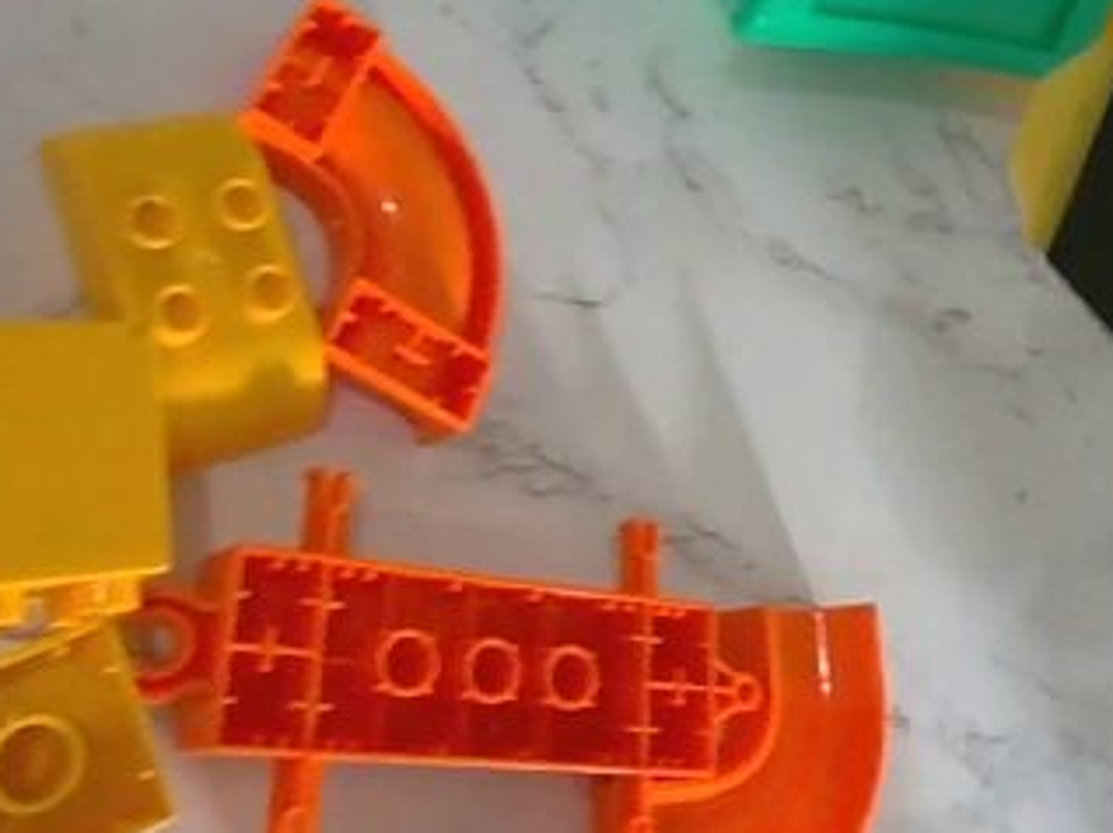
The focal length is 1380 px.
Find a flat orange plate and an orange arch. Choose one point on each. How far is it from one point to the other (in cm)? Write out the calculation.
Flat orange plate: at (470, 670), depth ~ 23.2 cm
Orange arch: at (383, 208), depth ~ 26.5 cm
Gap in the image plane ~ 8.1 cm
Depth gap = 26.5 - 23.2 = 3.3 cm
Straight-line distance = sqrt(gap in the image plane**2 + depth gap**2) = sqrt(8.1**2 + 3.3**2) = 8.7 cm
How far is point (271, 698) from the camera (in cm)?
21.5
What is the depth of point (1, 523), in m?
0.191
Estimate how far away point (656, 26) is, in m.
0.339
